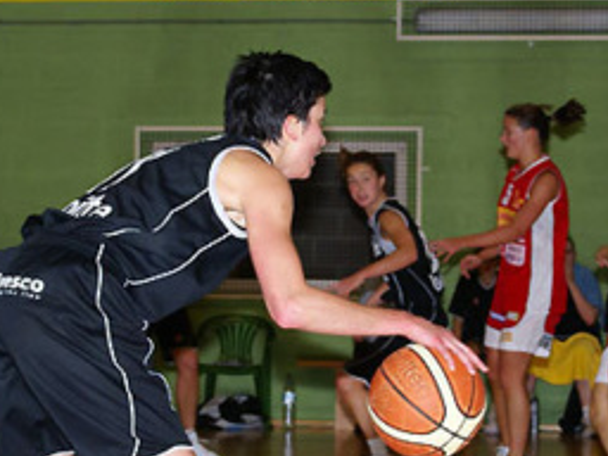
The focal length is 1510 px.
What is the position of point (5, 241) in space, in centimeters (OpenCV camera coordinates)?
(-257, 11, 1299)

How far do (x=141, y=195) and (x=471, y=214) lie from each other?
931 cm

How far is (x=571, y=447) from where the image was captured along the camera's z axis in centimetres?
1113

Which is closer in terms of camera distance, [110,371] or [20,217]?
[110,371]

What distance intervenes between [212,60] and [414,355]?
8972 mm

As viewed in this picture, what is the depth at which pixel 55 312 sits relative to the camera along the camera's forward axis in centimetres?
347

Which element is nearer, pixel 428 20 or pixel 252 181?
pixel 252 181

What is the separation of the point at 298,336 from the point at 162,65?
259cm

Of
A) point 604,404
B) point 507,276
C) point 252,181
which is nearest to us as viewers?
point 252,181

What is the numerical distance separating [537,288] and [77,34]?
6.36 meters

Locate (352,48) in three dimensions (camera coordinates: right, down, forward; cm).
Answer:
(41, -151, 1276)

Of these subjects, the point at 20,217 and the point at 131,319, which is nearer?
the point at 131,319

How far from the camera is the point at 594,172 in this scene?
41.1 feet

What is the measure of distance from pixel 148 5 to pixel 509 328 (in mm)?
6058

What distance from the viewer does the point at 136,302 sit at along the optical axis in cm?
358

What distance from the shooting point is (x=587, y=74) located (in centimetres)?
1253

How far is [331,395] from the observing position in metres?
12.6

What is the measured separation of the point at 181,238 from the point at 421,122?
9331 millimetres

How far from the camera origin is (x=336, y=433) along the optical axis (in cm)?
1209

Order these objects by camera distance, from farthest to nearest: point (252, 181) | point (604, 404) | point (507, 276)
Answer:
point (507, 276) > point (604, 404) > point (252, 181)

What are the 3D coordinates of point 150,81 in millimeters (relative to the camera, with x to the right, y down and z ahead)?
(-1311, -1249, 12917)

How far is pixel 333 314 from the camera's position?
3.35 meters

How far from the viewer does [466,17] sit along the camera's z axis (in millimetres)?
12589
